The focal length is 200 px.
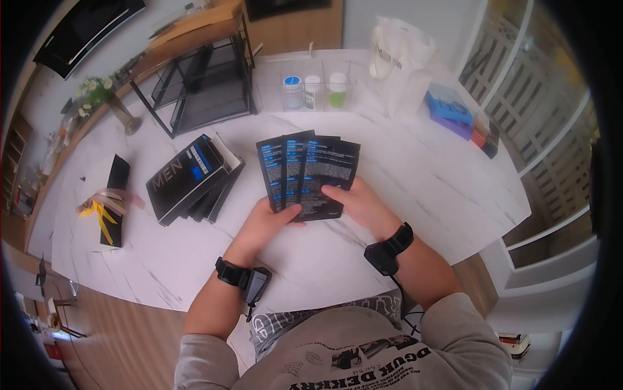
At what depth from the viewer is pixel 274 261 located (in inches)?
15.02

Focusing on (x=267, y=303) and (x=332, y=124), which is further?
(x=332, y=124)

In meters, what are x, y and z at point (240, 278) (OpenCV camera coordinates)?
(-0.107, 0.156, 0.315)

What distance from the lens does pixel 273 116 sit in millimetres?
544

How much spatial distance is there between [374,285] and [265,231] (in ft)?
0.80

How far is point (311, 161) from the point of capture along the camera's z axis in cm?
33.1

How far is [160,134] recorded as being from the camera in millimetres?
583

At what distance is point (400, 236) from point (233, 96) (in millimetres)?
548

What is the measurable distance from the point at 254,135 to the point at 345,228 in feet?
1.11

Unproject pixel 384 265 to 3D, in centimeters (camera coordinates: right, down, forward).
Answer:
(14.9, 13.4, 31.6)

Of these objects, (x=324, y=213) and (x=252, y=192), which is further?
(x=252, y=192)

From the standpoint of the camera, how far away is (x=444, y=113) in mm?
484

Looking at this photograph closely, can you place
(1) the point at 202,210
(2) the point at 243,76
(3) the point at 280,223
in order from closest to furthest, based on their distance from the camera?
(3) the point at 280,223
(1) the point at 202,210
(2) the point at 243,76

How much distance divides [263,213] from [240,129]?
313 millimetres

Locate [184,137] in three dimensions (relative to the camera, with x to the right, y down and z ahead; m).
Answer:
(-0.375, -0.168, 0.549)

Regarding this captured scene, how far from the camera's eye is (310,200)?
36.3 cm

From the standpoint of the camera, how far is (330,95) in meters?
0.48

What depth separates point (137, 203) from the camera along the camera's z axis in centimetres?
46.5

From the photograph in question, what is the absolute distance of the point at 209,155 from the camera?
1.125 feet

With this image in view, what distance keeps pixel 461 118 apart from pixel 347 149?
0.53m

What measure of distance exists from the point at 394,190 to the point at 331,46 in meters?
1.58

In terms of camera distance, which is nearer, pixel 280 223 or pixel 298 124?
pixel 280 223

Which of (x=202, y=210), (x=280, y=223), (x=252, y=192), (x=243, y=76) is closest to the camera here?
(x=280, y=223)
